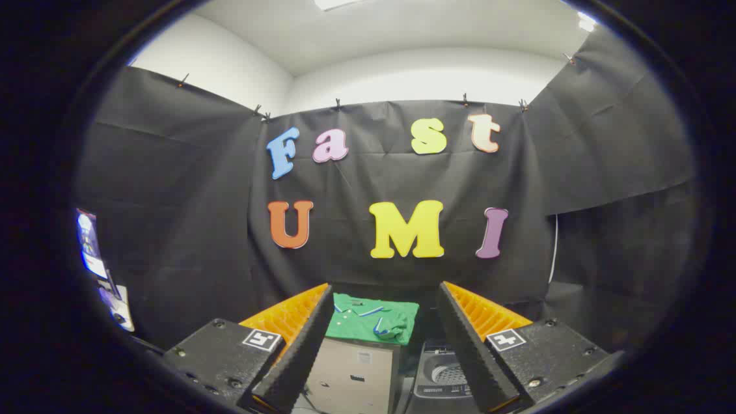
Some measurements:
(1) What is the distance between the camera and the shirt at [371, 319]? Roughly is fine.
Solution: That's 0.52 m.
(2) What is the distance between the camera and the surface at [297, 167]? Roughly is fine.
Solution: That's 1.23 m.
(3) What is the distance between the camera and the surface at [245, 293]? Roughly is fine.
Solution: That's 1.03 m.
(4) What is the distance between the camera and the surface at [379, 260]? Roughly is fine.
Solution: That's 1.04 m.
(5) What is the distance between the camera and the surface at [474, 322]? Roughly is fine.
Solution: That's 0.08 m.
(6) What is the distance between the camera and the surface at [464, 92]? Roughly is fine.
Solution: That's 1.04 m.
